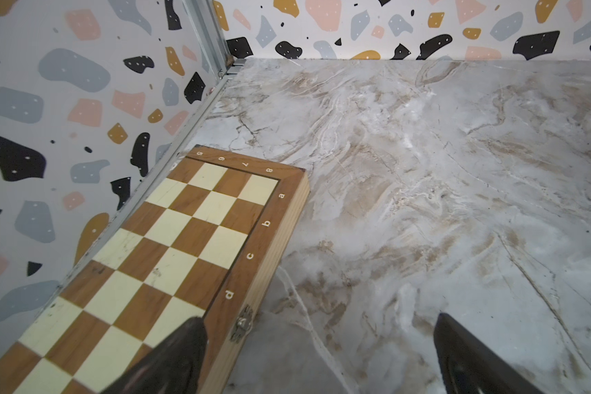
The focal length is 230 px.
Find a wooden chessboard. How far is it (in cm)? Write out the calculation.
Location: (190, 258)
Edges: (107, 242), (235, 359)
Size in pixels = sqrt((235 - 107)^2 + (359 - 242)^2) = 173 px
Actual size: about 12.7 cm
Distance from the camera = focal length * actual size / size in pixels = 230 * 12.7 / 173 = 16.9 cm
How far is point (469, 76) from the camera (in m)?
0.323
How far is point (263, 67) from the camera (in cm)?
38.0
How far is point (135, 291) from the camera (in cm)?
15.0
